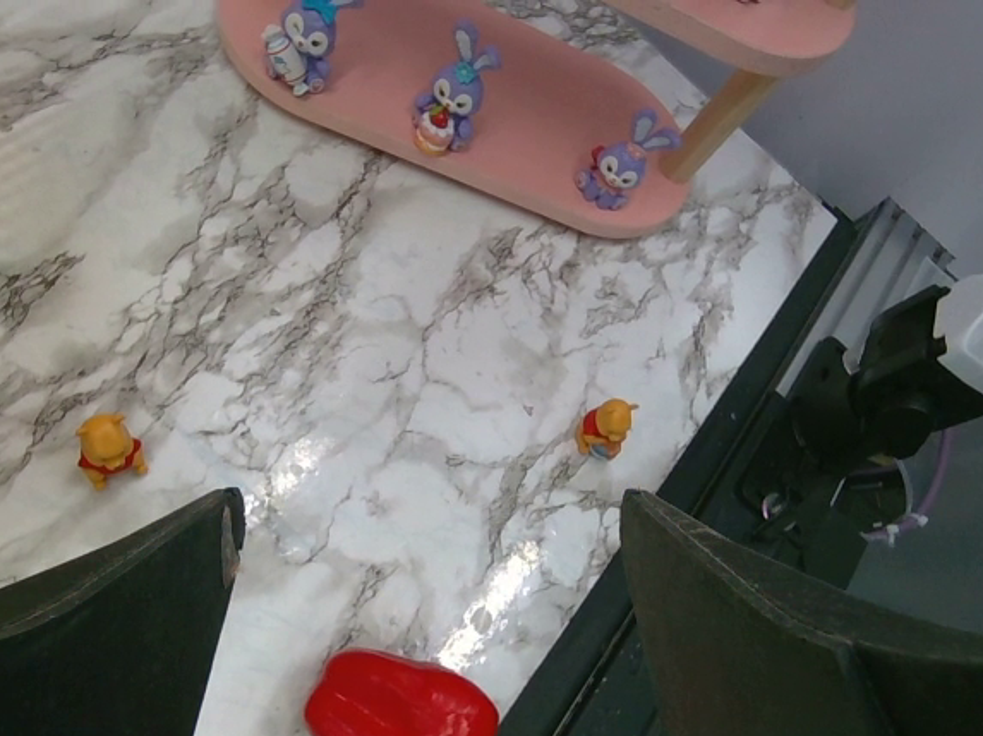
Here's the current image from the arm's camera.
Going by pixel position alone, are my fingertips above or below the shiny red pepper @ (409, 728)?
Above

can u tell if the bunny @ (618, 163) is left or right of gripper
right

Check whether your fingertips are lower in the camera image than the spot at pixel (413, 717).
No

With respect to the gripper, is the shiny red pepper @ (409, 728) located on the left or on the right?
left

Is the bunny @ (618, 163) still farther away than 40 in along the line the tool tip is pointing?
No

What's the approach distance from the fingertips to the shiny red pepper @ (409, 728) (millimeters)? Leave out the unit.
11

